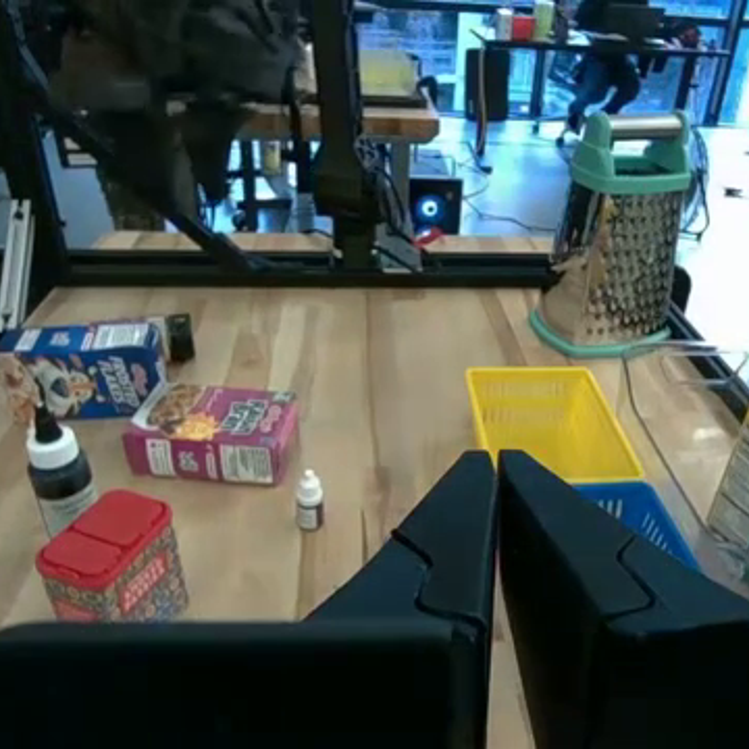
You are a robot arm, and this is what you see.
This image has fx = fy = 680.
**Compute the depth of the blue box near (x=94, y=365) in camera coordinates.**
55.9 centimeters

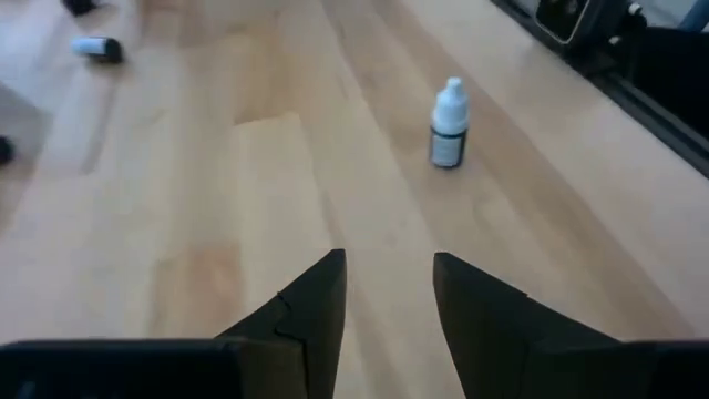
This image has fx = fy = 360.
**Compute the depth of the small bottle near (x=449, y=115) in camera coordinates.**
17.4 centimeters

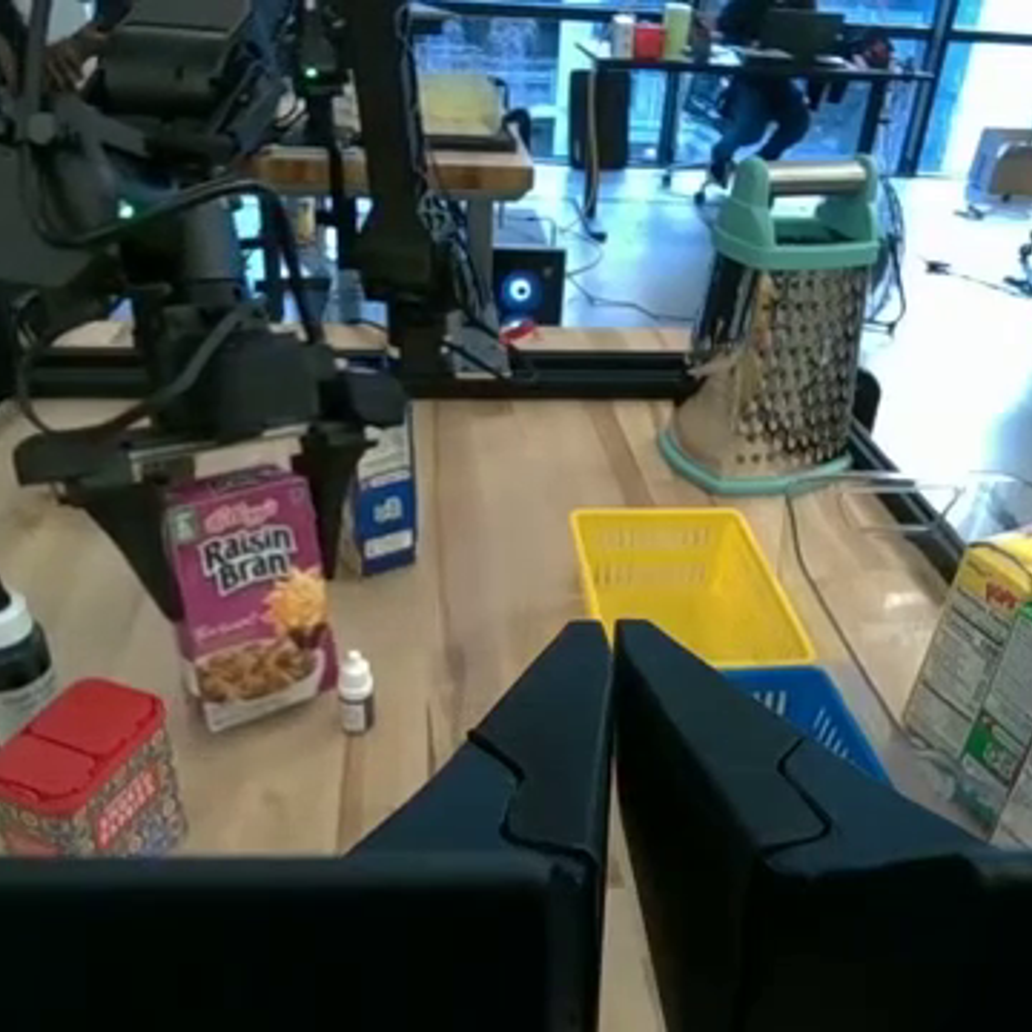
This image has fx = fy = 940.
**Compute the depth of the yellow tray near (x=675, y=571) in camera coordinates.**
60.5 centimeters

